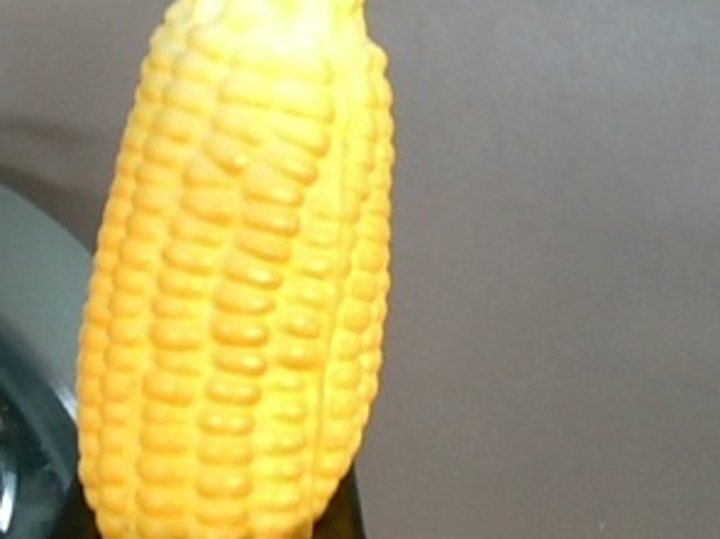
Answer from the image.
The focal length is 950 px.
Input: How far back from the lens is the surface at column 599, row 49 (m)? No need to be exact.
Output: 0.40 meters
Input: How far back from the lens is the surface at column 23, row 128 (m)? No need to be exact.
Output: 0.37 meters
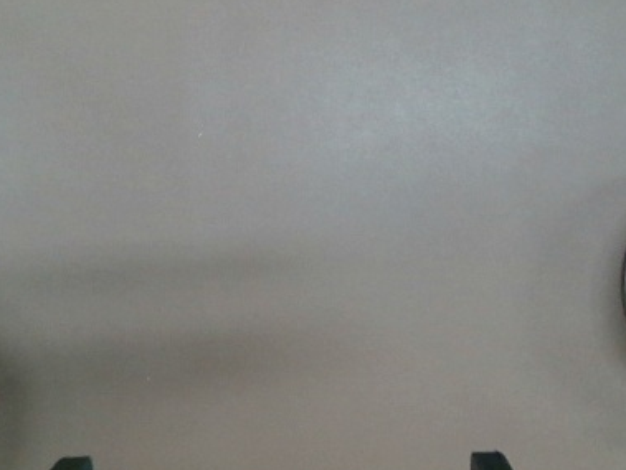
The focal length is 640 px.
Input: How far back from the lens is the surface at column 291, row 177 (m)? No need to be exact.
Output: 0.60 meters
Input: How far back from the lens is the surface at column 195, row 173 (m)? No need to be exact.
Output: 0.60 meters
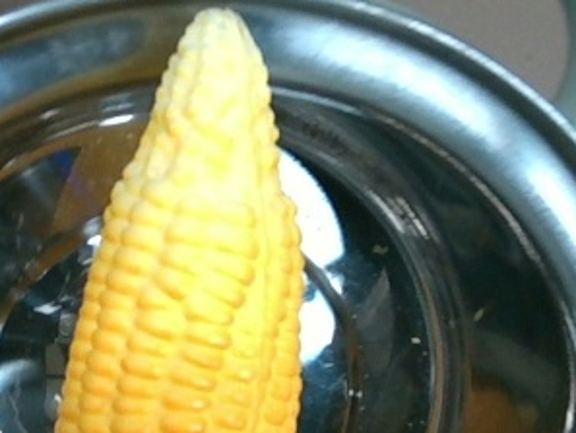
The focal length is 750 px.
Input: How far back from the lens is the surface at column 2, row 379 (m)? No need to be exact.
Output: 0.23 meters
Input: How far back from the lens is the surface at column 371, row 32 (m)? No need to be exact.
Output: 0.16 meters
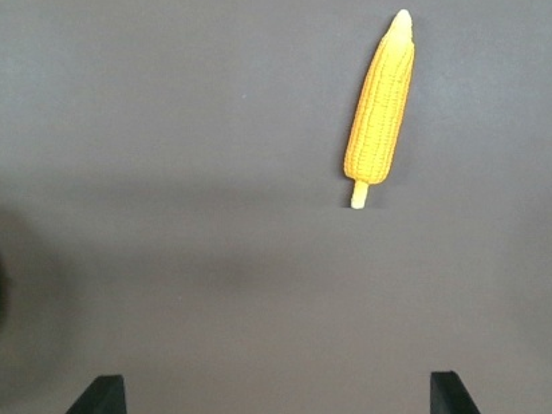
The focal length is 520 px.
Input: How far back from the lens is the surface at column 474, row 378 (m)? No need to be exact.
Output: 0.59 meters
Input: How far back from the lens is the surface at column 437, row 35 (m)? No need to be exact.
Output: 0.53 meters
